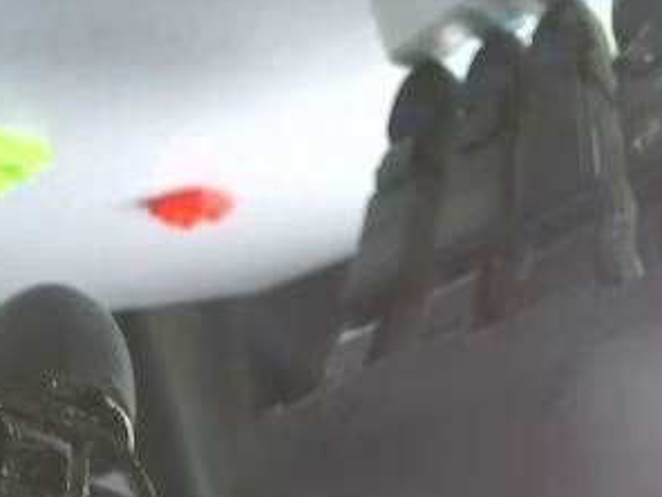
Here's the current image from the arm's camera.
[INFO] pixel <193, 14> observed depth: 7.8 inches
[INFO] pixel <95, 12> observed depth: 7.5 inches
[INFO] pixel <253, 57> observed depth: 9.2 inches
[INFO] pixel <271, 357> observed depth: 31.9 inches
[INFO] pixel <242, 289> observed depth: 30.8 inches
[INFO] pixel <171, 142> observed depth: 11.7 inches
